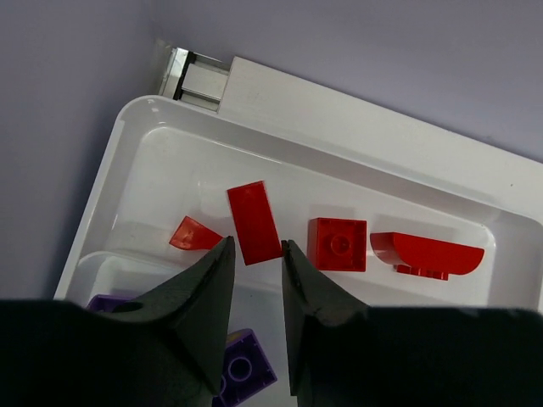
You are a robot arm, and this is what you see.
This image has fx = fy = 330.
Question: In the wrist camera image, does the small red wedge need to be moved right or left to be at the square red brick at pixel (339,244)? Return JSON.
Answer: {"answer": "right"}

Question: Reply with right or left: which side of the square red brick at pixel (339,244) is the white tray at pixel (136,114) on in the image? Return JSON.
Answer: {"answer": "left"}

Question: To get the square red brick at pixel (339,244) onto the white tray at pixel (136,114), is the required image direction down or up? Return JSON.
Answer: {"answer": "up"}

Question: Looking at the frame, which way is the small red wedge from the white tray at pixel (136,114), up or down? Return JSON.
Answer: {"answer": "down"}

